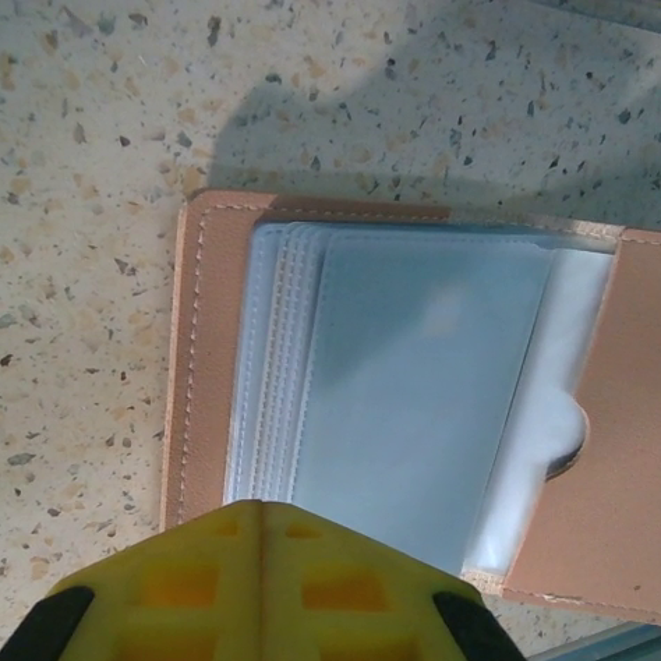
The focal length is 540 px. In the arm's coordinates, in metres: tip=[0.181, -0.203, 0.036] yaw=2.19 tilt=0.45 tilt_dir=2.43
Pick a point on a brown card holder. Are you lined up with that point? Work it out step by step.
Brown card holder: at (611, 544)
Spot straight below the gripper: (220, 470)
Error right in the picture ≈ 0.101 m
Error up in the picture ≈ -0.039 m
Picture right, in the arm's axes = (cos(yaw), sin(yaw)) = (cos(2.19), sin(2.19)) = (-0.580, 0.814)
Picture up, in the arm's axes = (-sin(yaw), cos(yaw)) = (-0.814, -0.580)
Move = error right × picture right + error up × picture up = 0.101 × (-0.580, 0.814) + (-0.039) × (-0.814, -0.580) = (-0.027, 0.105) m
Target = tip + move = (0.181, -0.203) + (-0.027, 0.105) = (0.154, -0.098) m
Length of the move = √((-0.027)² + 0.105²) = 0.108 m
Lined up (within 0.02 m)? 0.108 ≥ 0.02, so no
